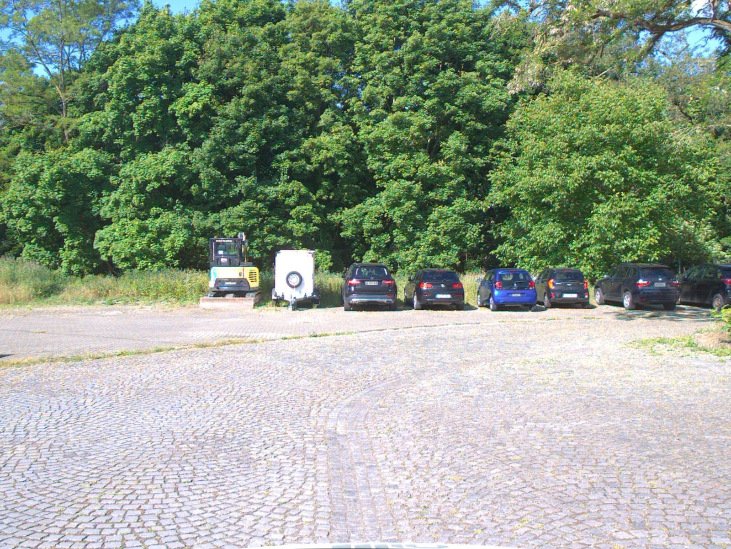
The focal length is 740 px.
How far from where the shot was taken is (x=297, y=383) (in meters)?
9.90

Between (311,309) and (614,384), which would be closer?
(614,384)

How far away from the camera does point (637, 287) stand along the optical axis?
27.2 m

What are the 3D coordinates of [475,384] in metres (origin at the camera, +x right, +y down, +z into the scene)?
(1.45, 1.38, 9.76)

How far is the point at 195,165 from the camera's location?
37499 mm

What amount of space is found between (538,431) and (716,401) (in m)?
2.34

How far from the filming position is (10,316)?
76.3 feet

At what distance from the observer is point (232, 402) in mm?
8456

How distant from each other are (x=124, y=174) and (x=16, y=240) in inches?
421

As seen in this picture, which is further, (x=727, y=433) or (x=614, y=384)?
(x=614, y=384)

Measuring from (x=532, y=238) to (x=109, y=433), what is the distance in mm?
32585

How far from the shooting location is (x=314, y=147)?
38983mm

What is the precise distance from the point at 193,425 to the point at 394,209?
31.9 metres

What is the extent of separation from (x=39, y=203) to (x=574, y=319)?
90.3 ft

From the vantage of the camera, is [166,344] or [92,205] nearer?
[166,344]

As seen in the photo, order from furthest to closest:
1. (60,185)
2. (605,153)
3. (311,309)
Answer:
1. (60,185)
2. (605,153)
3. (311,309)

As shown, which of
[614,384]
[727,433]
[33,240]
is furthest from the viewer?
[33,240]

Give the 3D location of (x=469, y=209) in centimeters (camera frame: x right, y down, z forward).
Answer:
(538, -321, 3818)

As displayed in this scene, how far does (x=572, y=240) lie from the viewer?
121 feet

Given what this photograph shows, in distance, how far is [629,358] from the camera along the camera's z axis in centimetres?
1271

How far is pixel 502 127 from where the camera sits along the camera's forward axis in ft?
137

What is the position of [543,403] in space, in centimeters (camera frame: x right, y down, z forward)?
(194, 133, 807)

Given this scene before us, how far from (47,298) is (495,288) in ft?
59.2
